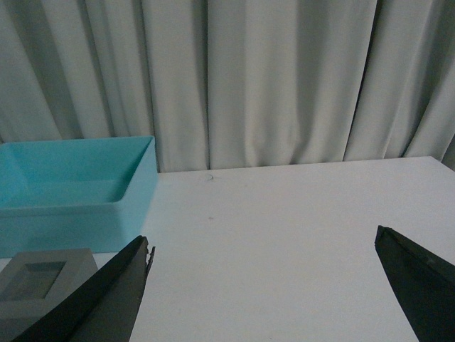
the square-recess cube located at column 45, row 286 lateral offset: 8.7 in to the left
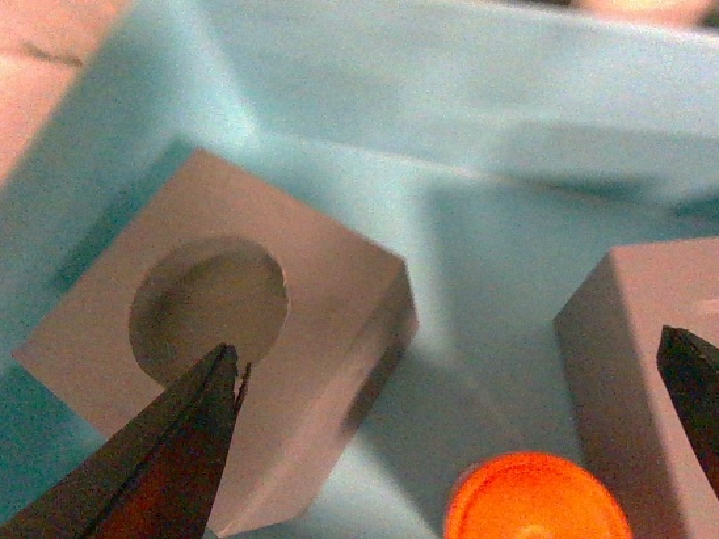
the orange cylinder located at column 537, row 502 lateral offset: 1.3 in to the right
